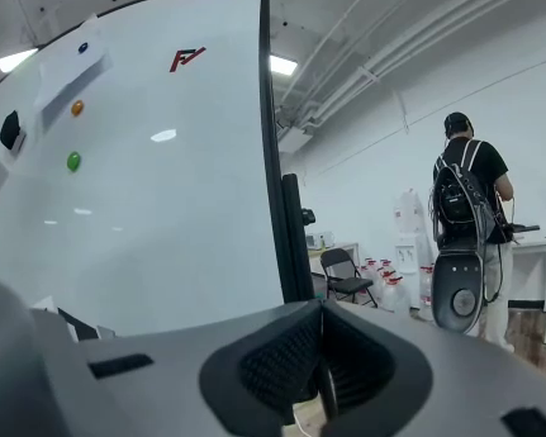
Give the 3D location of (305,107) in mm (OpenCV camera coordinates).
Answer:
(487, -1888, 2903)

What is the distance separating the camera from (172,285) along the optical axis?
0.25 m

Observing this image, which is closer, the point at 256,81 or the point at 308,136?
the point at 256,81

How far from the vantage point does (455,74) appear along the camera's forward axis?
118.7 centimetres

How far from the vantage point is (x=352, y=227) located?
3.03m

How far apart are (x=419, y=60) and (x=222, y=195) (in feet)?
10.22

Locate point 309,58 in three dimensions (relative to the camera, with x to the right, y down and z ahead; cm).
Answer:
(34.9, -196.1, 188.5)

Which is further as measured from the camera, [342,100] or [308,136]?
[308,136]

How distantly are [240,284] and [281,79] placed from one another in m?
3.09

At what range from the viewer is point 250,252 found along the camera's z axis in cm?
25.8

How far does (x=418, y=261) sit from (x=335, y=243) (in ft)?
6.00

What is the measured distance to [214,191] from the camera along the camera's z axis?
26.5cm

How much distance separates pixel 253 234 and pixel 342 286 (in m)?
2.08

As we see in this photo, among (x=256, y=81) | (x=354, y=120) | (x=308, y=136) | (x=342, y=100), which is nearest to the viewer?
(x=256, y=81)

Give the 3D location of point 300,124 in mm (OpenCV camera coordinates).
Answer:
(449, -1694, 3200)

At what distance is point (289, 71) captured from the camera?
6.309 ft

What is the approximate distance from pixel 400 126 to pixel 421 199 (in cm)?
108.1

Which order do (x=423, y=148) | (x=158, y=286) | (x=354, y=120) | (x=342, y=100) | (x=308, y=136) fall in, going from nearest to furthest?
1. (x=158, y=286)
2. (x=423, y=148)
3. (x=342, y=100)
4. (x=354, y=120)
5. (x=308, y=136)

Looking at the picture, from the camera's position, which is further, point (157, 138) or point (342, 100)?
point (342, 100)

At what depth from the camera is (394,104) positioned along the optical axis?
81.88 inches

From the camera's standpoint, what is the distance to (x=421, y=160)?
1834 millimetres

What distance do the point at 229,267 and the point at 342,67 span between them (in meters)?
3.37

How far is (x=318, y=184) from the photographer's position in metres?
3.92
